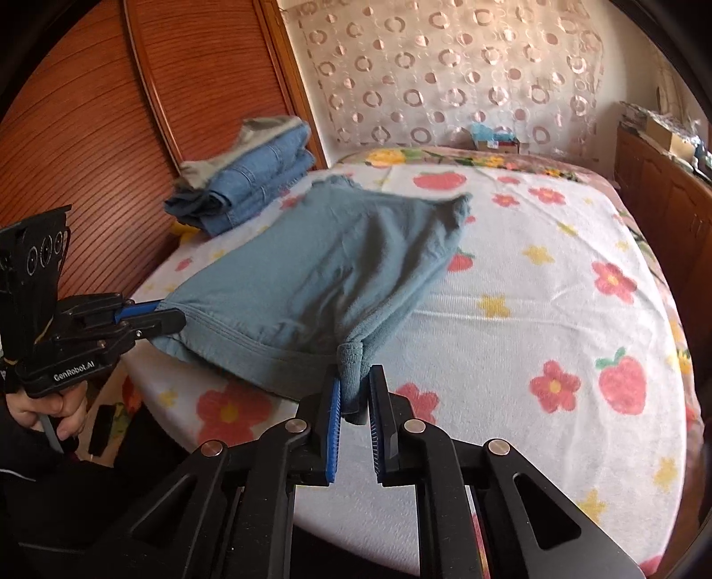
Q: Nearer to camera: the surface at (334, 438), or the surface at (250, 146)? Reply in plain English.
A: That would be the surface at (334, 438).
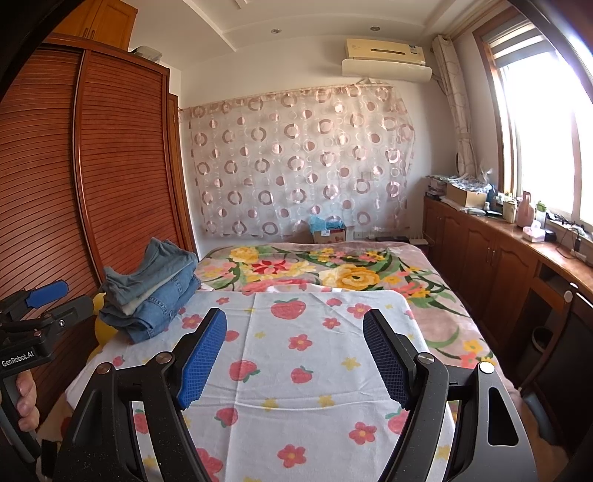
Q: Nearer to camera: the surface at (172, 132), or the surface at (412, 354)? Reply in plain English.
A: That would be the surface at (412, 354).
